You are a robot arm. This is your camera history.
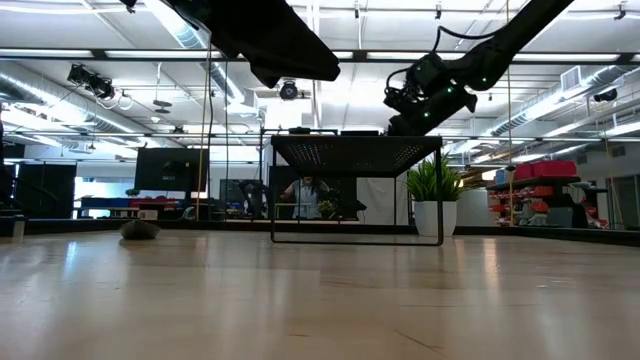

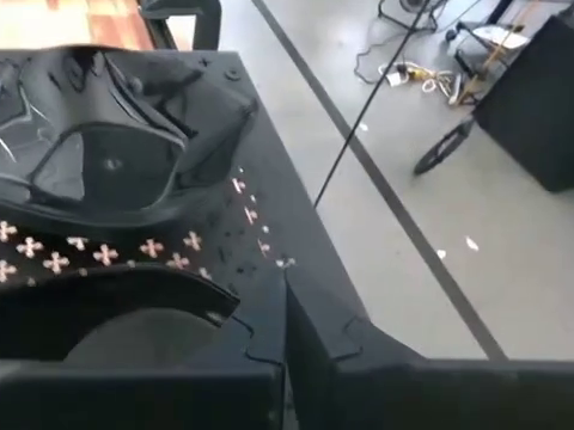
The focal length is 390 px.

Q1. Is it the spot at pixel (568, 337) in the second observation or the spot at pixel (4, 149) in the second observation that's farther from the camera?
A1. The spot at pixel (568, 337) in the second observation

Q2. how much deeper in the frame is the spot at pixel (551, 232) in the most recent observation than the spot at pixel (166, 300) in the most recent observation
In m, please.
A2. 1.64 m

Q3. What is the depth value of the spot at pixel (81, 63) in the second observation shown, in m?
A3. 0.13 m

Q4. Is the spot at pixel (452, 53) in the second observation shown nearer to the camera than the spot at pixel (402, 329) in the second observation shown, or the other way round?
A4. The spot at pixel (402, 329) in the second observation shown

